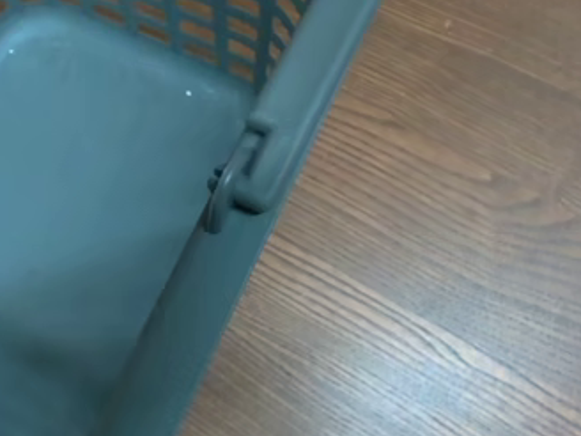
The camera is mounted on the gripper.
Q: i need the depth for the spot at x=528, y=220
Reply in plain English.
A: Looks like 425 mm.
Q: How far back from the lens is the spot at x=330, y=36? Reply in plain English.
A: I'd say 144 mm.
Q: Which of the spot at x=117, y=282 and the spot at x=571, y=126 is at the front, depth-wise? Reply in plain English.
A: The closer one is the spot at x=117, y=282.
